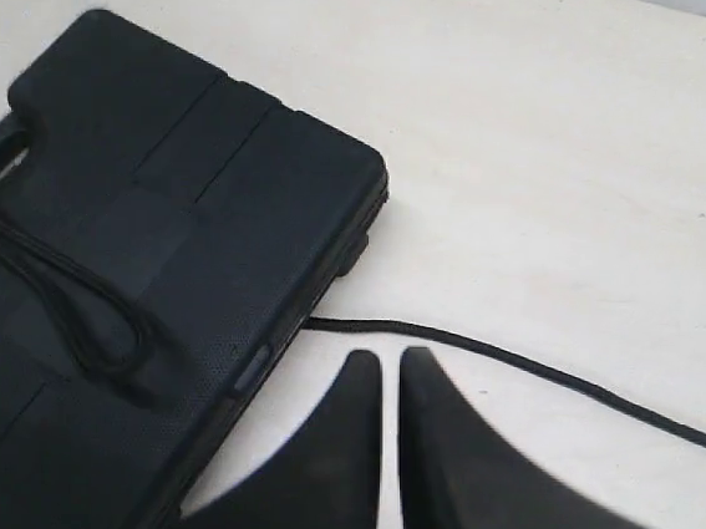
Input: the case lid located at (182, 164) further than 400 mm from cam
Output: Nope.
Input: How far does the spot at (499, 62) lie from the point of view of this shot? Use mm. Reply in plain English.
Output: The range from the camera to the spot at (499, 62) is 435 mm.
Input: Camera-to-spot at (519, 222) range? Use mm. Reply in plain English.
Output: Relative to the camera, the spot at (519, 222) sits at a depth of 385 mm.
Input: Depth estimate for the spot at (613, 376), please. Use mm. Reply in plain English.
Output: The spot at (613, 376) is at a depth of 347 mm.
